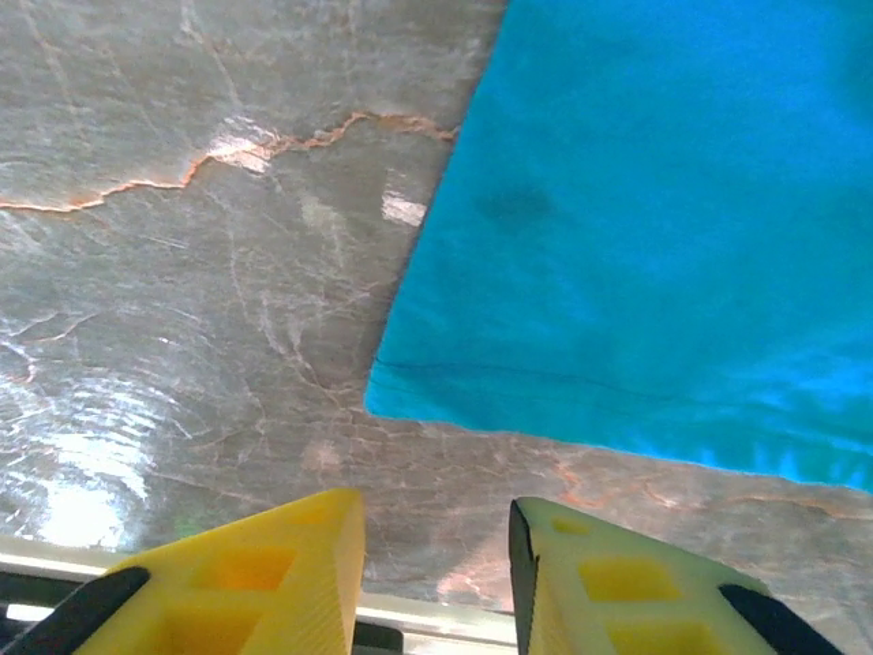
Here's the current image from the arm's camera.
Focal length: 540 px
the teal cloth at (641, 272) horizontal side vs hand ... right
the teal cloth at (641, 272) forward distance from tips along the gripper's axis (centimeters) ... 2.8
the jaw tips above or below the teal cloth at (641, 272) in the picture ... below
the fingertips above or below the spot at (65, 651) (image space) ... above
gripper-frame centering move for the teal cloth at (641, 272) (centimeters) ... 3.9 right; 3.7 up
